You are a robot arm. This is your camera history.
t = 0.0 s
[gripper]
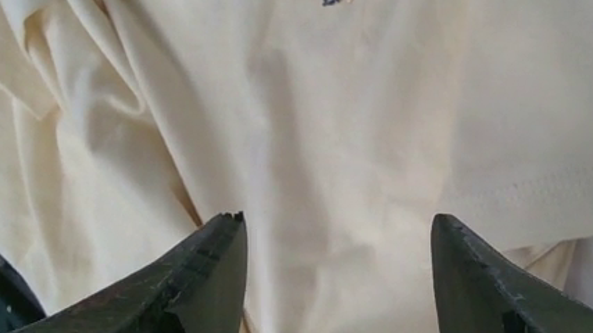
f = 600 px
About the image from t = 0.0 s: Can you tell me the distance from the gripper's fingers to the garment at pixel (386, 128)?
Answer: 10.3 centimeters
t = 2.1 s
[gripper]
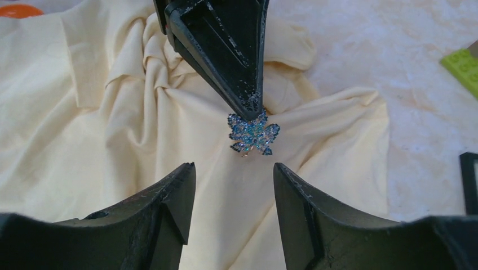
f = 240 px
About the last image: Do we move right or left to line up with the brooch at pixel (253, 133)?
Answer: right
